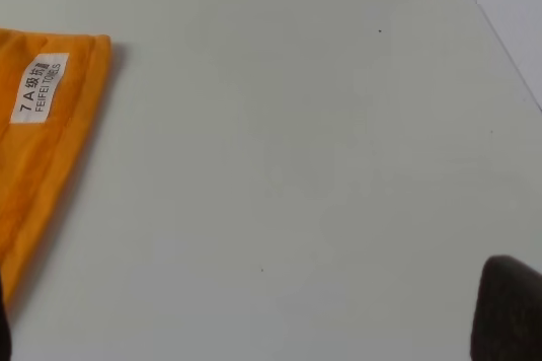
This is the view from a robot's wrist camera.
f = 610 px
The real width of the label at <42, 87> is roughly 0.03 m.
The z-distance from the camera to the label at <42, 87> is 0.47 m.
